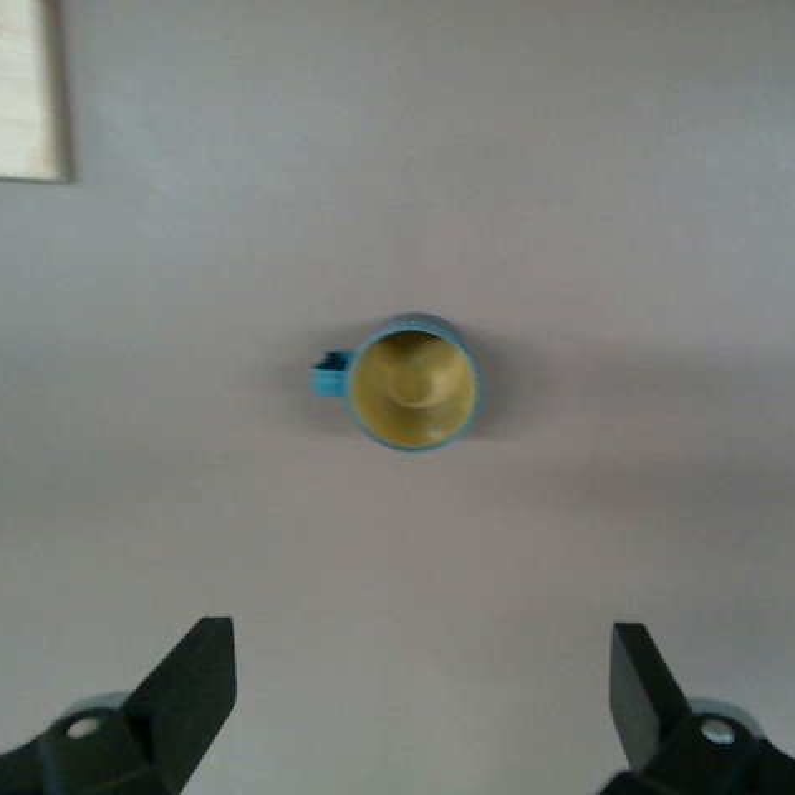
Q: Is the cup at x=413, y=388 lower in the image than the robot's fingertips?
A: No.
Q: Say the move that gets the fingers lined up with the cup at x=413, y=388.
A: Slide 0.030 meters to the left and 0.030 meters up.
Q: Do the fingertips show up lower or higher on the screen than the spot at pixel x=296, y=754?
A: The fingertips are higher in the camera image.
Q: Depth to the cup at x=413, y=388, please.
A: That's 0.492 meters.
